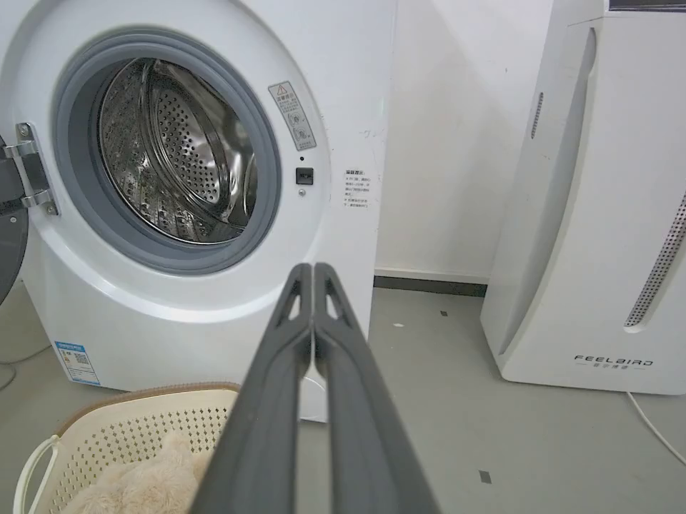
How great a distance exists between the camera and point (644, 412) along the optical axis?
73.5 cm

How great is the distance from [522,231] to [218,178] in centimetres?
68.3

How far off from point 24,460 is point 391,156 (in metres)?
0.989

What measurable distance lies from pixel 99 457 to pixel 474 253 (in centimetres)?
94.9

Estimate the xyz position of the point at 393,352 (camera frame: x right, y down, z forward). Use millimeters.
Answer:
(119, 229, 865)

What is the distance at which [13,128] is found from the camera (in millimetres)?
447

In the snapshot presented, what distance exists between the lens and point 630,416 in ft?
2.383

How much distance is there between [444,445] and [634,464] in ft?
1.061

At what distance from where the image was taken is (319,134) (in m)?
0.419

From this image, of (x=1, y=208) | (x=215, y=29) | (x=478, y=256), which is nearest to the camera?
(x=215, y=29)

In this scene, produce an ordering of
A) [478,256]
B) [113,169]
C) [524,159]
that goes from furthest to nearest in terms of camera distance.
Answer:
1. [478,256]
2. [524,159]
3. [113,169]

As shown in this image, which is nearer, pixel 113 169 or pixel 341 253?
pixel 341 253

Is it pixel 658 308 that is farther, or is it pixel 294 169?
pixel 658 308

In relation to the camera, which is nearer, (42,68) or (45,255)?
(42,68)

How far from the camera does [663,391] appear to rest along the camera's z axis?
0.748 metres

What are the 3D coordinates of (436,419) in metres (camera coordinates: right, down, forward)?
(0.180, 0.317, 0.705)

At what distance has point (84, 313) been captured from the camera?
575 millimetres

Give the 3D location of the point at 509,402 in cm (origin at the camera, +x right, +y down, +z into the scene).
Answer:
(33.8, 29.8, 75.0)

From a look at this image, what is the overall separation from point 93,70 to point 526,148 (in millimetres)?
727

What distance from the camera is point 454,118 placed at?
0.851m

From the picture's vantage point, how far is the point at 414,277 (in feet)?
3.456

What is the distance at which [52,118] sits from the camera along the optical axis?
442mm

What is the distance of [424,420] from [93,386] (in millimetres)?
700
